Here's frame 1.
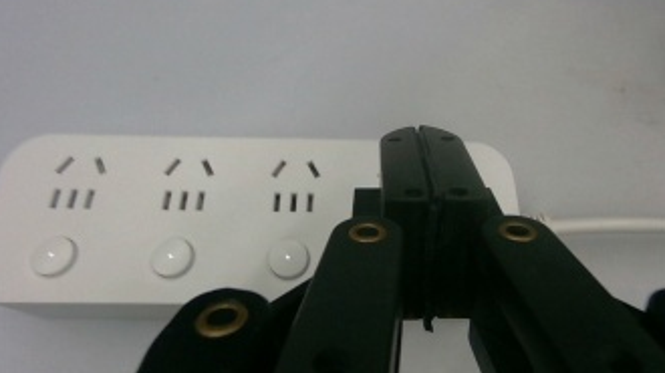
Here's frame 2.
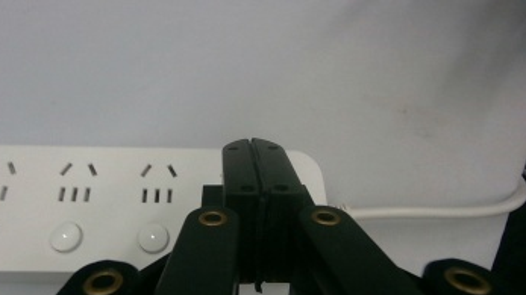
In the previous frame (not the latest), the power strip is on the left.
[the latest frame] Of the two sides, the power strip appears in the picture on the left.
